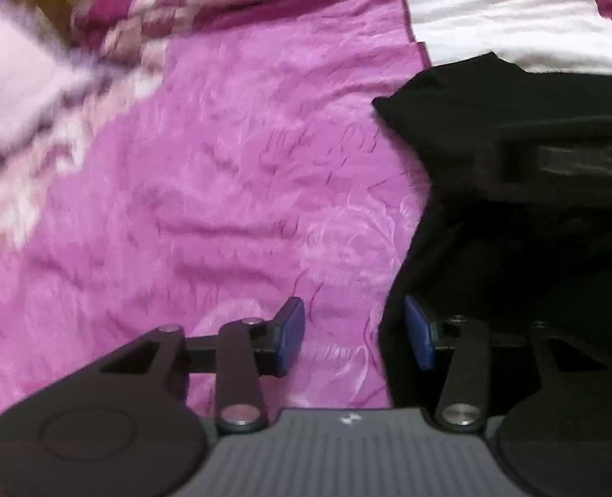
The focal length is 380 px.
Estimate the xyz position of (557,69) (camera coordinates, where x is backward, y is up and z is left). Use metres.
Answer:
(-0.295, 0.182, -0.256)

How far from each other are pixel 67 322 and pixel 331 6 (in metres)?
0.632

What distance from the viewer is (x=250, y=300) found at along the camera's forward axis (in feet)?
0.609

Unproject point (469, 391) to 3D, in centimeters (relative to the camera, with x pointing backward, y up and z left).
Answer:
(-6.6, -2.9, -3.1)

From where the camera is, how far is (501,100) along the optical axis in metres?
0.262

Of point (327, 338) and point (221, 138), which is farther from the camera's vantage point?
point (221, 138)

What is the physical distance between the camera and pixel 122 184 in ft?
0.999

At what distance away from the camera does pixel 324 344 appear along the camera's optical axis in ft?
0.525

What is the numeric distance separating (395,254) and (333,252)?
33mm

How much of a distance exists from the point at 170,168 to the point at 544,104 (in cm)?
31.7

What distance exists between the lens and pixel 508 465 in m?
0.046

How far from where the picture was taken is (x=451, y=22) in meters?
0.412

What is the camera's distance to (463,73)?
0.977 feet

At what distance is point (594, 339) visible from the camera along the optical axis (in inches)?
4.75

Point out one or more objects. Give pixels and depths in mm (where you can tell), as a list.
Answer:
- unreadable label [594, 162]
- black garment [426, 124]: 262 mm

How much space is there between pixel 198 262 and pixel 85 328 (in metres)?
0.080

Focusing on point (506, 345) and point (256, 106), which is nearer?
point (506, 345)

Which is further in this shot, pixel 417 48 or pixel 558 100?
pixel 417 48
